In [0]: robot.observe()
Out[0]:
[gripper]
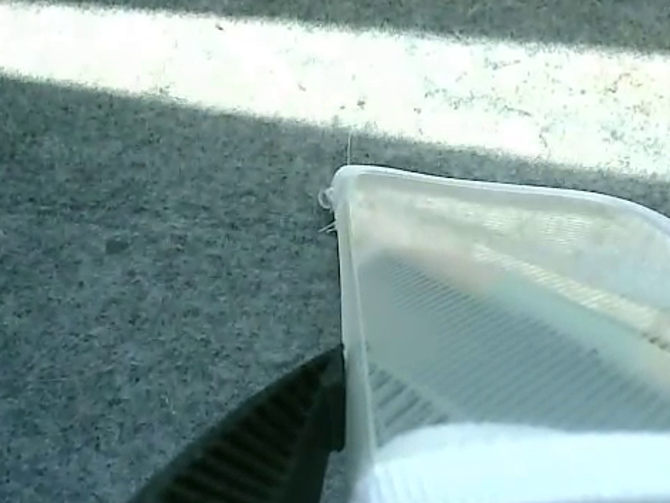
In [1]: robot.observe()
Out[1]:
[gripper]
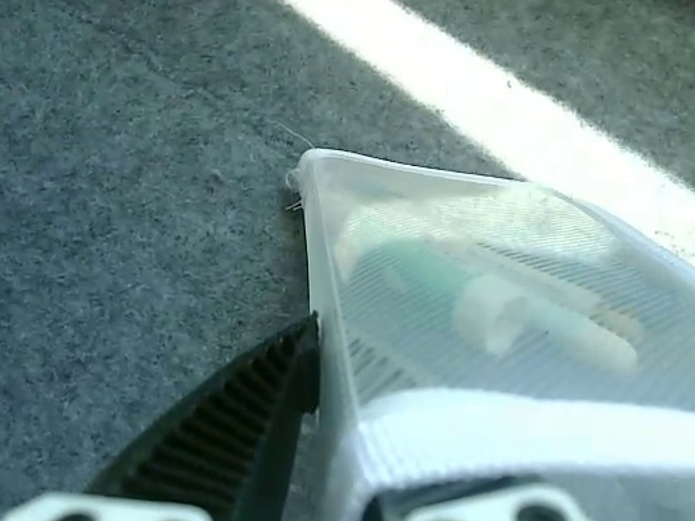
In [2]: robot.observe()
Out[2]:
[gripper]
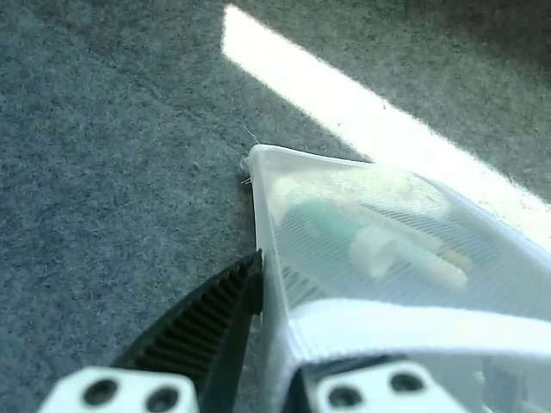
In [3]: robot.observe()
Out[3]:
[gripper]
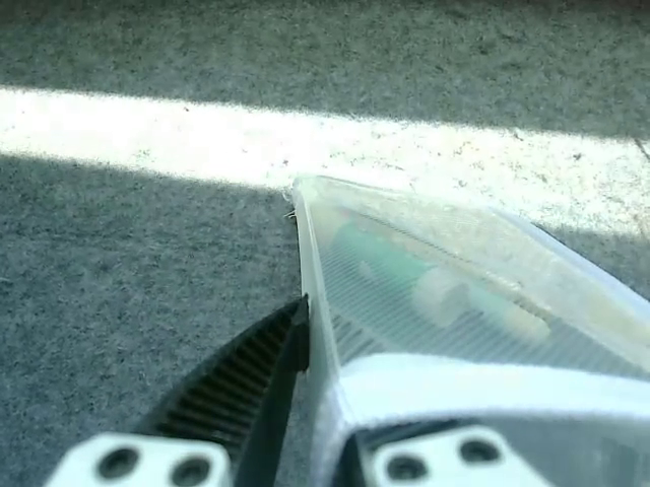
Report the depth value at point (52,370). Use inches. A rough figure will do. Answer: 10 in
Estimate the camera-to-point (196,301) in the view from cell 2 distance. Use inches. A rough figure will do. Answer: 4 in
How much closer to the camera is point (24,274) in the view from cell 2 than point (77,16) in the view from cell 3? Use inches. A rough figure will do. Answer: 2 in
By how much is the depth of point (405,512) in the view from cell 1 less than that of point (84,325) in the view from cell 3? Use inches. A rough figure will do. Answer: 7 in
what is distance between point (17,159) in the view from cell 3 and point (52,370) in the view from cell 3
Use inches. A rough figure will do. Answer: 5 in
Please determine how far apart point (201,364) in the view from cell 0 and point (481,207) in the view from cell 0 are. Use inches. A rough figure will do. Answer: 5 in
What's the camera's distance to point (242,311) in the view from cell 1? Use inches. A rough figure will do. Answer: 11 in
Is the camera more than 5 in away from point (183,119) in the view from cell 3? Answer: Yes
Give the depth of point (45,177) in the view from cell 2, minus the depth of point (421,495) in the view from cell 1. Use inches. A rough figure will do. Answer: 8 in
